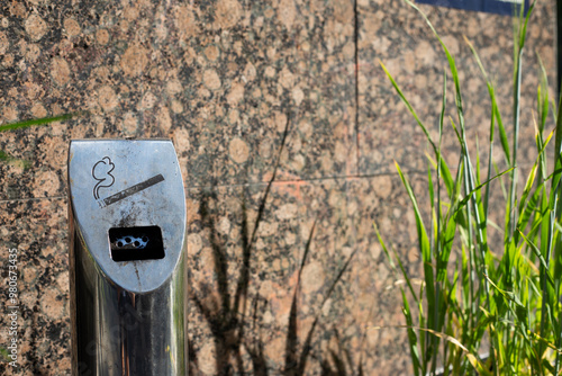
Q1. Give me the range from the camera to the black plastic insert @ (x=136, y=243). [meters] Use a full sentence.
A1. The depth of the black plastic insert @ (x=136, y=243) is 0.544 m.

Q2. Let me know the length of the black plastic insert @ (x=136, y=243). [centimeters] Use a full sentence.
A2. The maximum extent of the black plastic insert @ (x=136, y=243) is roughly 3.6 cm.

